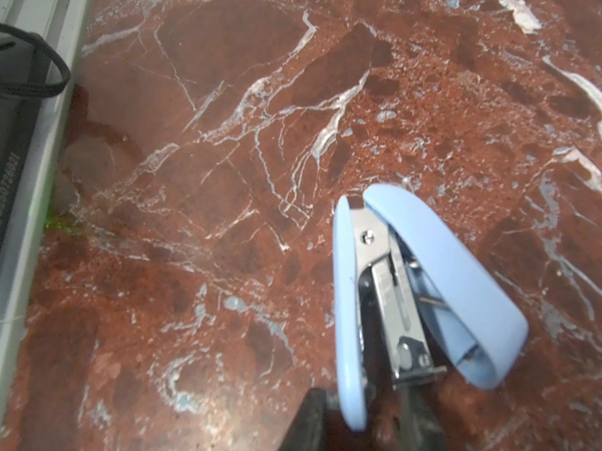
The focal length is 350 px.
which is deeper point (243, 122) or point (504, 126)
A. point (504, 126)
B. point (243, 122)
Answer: B. point (243, 122)
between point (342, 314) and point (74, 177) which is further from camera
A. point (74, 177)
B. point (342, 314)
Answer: A. point (74, 177)
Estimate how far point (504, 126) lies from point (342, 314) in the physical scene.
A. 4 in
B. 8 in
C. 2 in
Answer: A. 4 in
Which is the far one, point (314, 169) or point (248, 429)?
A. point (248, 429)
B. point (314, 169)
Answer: B. point (314, 169)
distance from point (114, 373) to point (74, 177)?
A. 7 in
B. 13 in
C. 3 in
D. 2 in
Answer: C. 3 in
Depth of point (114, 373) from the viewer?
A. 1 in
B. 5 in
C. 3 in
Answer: B. 5 in
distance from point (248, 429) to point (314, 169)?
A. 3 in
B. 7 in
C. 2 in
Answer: A. 3 in
